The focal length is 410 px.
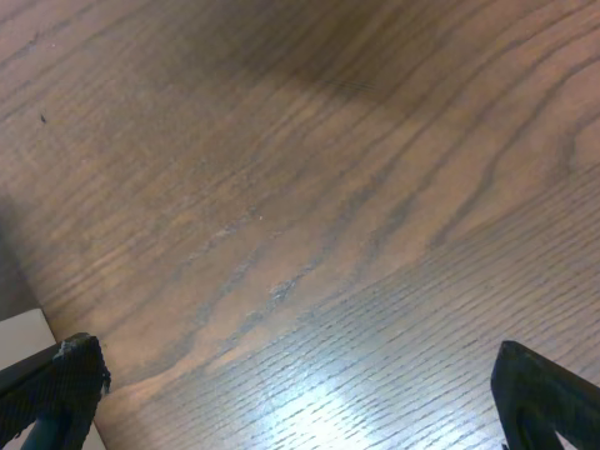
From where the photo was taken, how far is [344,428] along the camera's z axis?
0.224 metres

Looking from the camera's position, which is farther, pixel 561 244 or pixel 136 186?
pixel 136 186

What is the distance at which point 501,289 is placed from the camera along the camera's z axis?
208 mm

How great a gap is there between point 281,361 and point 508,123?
6.76 inches

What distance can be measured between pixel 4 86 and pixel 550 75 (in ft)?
0.987

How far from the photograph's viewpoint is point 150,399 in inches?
9.40

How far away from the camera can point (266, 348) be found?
0.227 m

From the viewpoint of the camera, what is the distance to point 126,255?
0.767ft

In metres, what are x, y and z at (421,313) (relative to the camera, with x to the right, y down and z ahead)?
(0.064, 0.046, 0.214)

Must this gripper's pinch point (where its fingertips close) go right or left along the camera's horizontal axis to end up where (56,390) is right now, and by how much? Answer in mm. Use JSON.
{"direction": "left", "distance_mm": 47}

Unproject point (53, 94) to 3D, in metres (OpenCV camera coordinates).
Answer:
(-0.145, -0.076, 0.232)

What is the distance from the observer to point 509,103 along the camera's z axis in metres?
0.201

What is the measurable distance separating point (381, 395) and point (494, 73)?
0.176 meters

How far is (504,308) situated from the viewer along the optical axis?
20.9cm

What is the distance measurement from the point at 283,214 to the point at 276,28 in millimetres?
99

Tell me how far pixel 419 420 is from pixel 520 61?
19.1 cm

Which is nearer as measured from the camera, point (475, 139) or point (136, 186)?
point (475, 139)

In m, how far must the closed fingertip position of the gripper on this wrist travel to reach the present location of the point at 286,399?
0.147

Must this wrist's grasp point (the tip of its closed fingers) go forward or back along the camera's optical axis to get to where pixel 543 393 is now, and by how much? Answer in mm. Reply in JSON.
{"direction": "back", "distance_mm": 19}

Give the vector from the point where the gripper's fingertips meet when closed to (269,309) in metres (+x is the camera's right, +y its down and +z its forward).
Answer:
(-0.015, 0.012, 0.130)

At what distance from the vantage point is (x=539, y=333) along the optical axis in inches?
8.16

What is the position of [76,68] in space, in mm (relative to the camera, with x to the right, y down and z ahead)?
(-129, -90, 229)

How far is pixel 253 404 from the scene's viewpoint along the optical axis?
0.756 ft

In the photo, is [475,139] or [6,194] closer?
[475,139]

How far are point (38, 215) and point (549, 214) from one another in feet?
0.931
